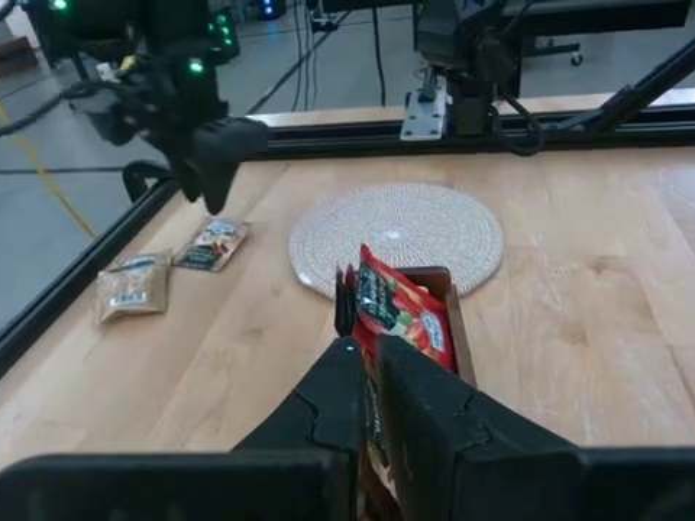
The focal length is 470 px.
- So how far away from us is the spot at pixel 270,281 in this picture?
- 420 mm
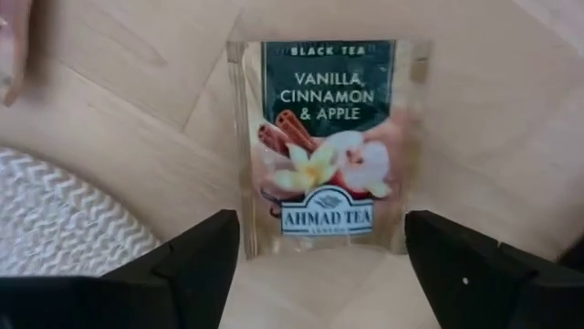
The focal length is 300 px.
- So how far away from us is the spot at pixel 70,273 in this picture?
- 124 mm
